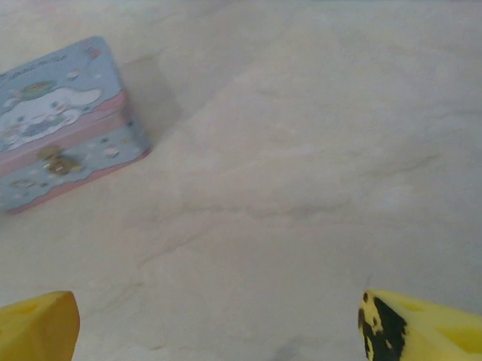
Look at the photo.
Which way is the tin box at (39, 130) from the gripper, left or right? left
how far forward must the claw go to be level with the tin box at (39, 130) 0.225 meters
